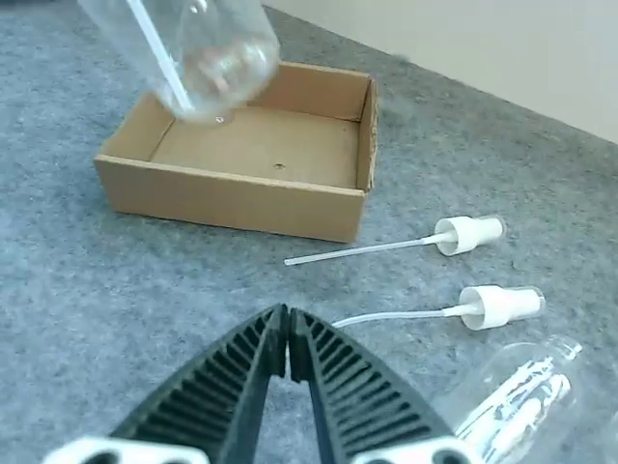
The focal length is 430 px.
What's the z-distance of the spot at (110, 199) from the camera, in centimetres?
26 centimetres
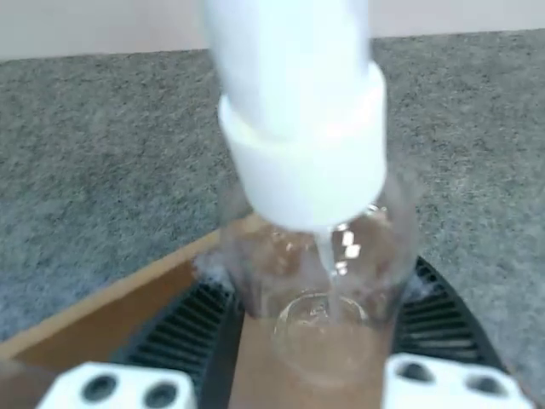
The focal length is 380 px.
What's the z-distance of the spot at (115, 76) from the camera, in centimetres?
25 centimetres
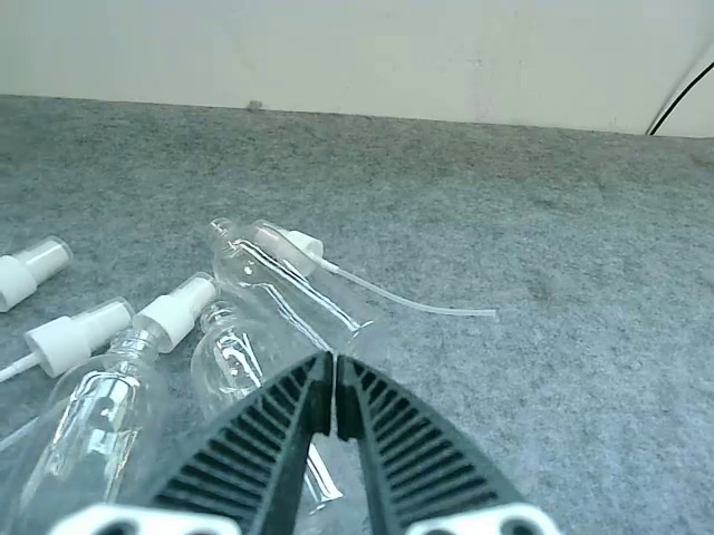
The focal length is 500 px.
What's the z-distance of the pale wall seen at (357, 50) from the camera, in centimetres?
41 centimetres
